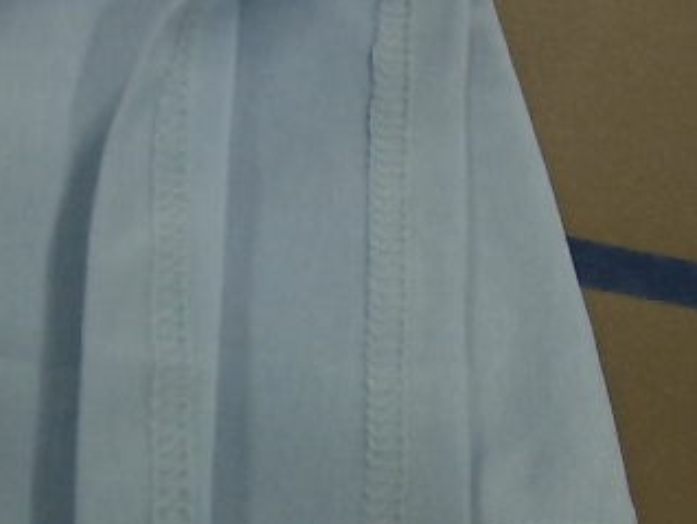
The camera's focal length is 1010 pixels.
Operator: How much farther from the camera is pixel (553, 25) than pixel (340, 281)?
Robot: around 3.3 cm
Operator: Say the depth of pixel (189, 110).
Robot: around 18.9 cm
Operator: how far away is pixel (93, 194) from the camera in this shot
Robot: around 18.0 cm
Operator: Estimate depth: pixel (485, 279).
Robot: around 20.1 cm
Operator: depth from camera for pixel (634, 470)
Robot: around 20.6 cm
